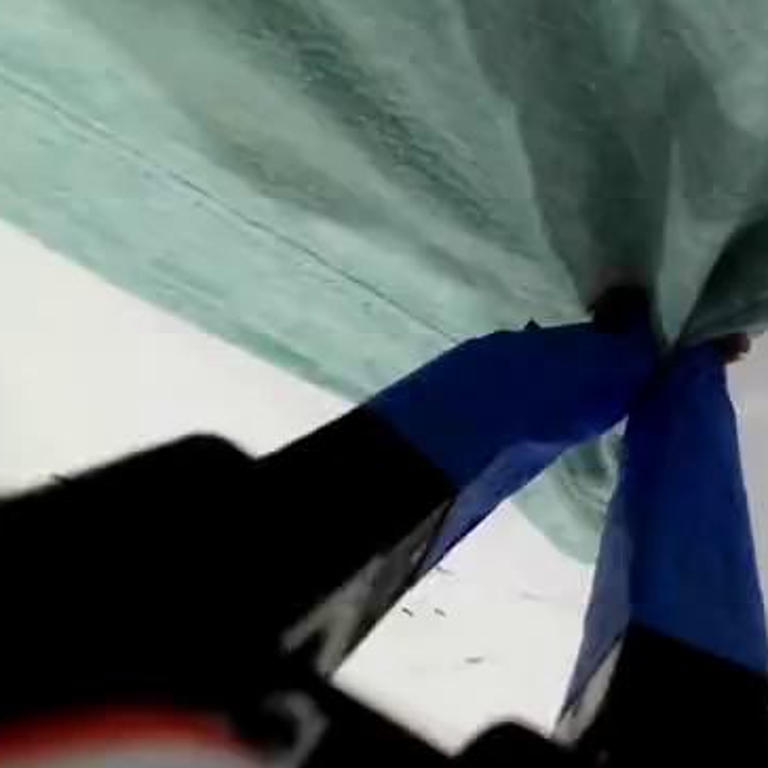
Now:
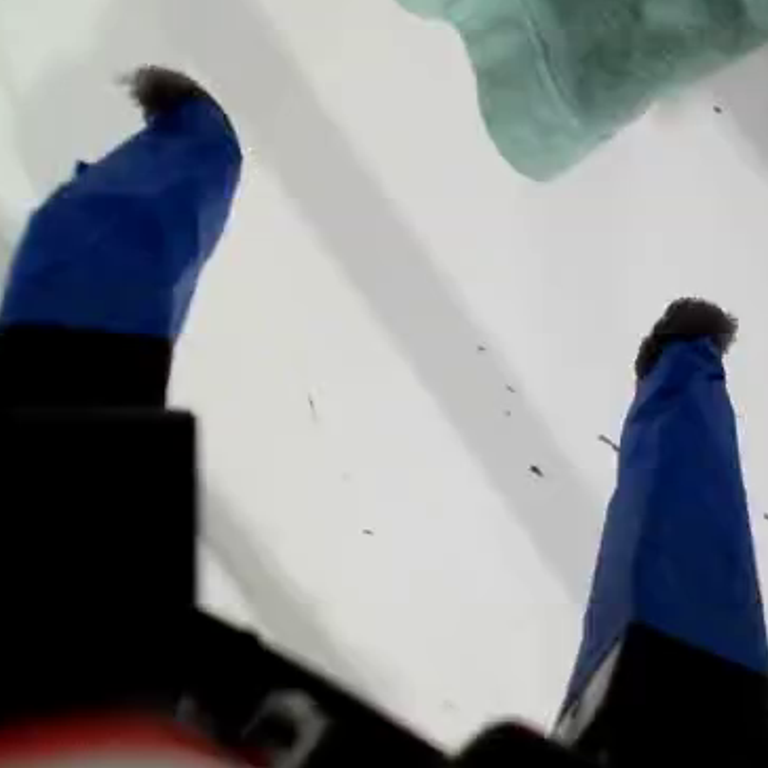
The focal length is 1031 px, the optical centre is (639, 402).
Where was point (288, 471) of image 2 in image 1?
out of view
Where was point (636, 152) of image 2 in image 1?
out of view
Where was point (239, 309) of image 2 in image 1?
out of view
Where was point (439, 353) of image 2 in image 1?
out of view
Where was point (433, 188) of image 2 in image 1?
out of view
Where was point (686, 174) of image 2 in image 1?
out of view
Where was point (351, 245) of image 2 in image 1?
out of view
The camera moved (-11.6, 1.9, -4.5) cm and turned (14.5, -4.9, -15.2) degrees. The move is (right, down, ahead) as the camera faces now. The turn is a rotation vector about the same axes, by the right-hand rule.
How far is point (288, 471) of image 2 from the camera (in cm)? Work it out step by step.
Same point in image 1: out of view, so can't triangulate
Depth by eye ~ 34.5 cm
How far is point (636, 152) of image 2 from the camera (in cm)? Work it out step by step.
Same point in image 1: out of view, so can't triangulate
Depth by eye ~ 22.5 cm
